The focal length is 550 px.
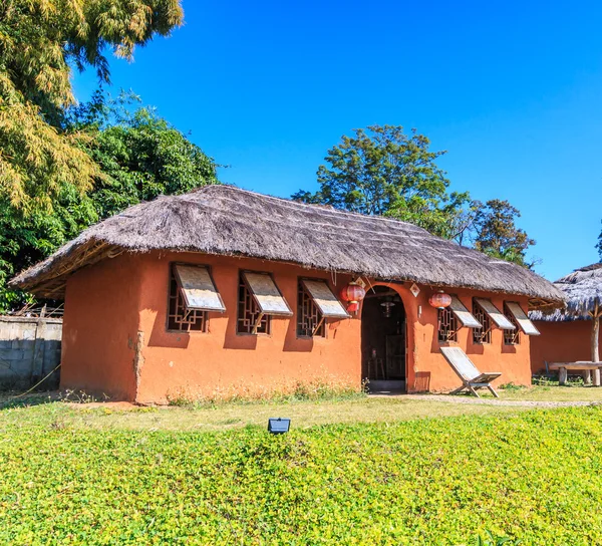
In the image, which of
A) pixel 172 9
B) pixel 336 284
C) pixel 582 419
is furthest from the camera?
pixel 172 9

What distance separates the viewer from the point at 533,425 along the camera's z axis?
634cm

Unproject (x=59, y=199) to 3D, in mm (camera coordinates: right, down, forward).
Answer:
(-5345, -1633, 12094)

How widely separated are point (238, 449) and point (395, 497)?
4.60 feet

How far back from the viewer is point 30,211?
877 centimetres

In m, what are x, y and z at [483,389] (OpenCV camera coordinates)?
(3.90, 2.50, 11.69)

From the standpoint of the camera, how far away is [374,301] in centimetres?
1459

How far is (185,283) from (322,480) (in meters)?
4.57

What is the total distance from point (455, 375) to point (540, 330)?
718cm

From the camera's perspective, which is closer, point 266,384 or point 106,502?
point 106,502

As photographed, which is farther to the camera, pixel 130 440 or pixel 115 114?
pixel 115 114

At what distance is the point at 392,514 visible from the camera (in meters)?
3.89

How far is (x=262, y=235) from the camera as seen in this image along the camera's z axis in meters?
8.98

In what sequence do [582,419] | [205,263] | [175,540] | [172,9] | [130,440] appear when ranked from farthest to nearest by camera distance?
[172,9] > [205,263] > [582,419] > [130,440] > [175,540]

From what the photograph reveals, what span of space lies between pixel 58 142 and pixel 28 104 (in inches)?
28.2

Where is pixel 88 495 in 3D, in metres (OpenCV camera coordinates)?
(-1.54, 1.61, 3.96)

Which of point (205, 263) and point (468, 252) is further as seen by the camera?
point (468, 252)

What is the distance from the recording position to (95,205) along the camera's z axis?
535 inches

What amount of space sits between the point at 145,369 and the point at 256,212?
388 centimetres

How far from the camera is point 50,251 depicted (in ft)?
39.2

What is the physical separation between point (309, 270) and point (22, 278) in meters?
5.30

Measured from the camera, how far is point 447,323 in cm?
1179

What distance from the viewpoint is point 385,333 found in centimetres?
1504
